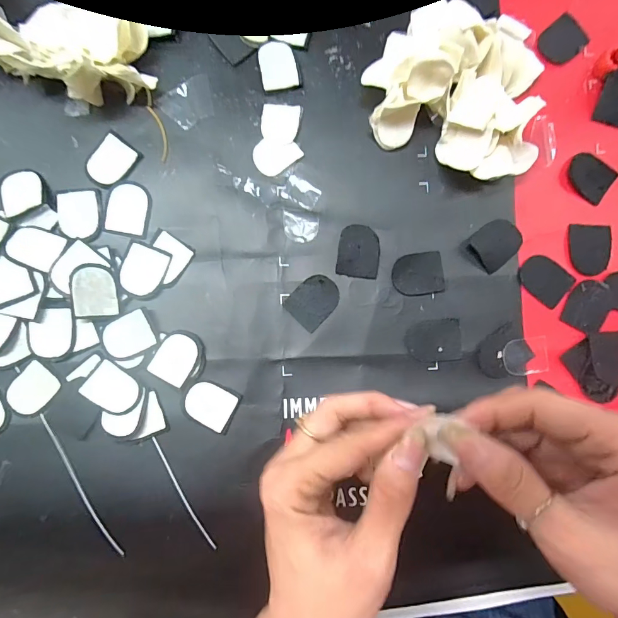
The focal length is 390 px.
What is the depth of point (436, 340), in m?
0.253
